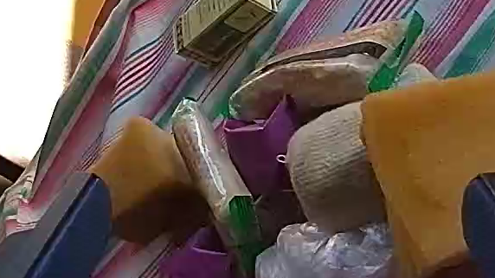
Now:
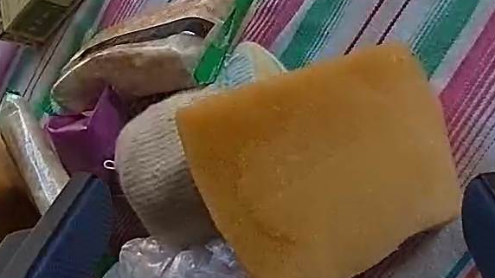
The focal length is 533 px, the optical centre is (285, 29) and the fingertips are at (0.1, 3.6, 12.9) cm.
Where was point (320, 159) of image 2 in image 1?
[473, 145]
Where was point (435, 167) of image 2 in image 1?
out of view
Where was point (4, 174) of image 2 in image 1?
[170, 168]
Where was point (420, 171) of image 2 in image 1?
out of view
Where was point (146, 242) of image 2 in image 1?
[306, 225]
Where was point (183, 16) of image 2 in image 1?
[360, 40]
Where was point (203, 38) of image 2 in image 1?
[377, 59]
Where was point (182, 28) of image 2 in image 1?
[358, 49]
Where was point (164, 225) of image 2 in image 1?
[326, 210]
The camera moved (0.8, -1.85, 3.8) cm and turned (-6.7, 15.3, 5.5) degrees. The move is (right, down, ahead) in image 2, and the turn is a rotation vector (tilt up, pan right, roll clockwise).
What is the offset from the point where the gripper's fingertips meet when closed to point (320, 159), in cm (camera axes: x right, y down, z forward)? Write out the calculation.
In image 1: (473, 145)
Lens distortion: noticeable, but triangulation still works here
Corrected for the turn = (473, 145) rotated by (6.7, -15.3, -5.5) degrees = (328, 66)
Disparity in y = 66 - 159 = -93 px
Pixels from centre = 66 - 29 = 37 px
Depth = (focal length · move down - pixels from centre · move ahead) / disparity = (533 · (-1.85) - 37 · 3.8) / (-93) = (-986.05 - 140.6) / (-93) = -1126.65 / (-93) = 12.1 cm
Right of the camera = (x - centre x) · depth / focal length = (320 - 285) · 12.1 / 533 = 0.8 cm
Down from the camera = (y - centre y) · depth / focal length = (159 - 29) · 12.1 / 533 = 3.0 cm
From the fingertips = (right, down, depth) - fingertips = (0.8, 3.0, 12.1) - (0.1, 3.6, 12.9) = (0.7, -0.6, -0.8) cm
If I closed now, would that point be between the fingertips? yes
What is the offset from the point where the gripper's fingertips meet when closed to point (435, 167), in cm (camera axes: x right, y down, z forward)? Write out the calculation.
In image 1: out of view, so can't triangulate
Estimated depth ≈ 14.2 cm
Right of the camera ≈ 4.2 cm
Down from the camera ≈ 3.9 cm
From the fingertips = (right, down, depth) - fingertips = (4.2, 3.9, 14.2) - (0.1, 3.6, 12.9) = (4.1, 0.3, 1.3) cm
If I closed now, would that point be between the fingertips? maybe
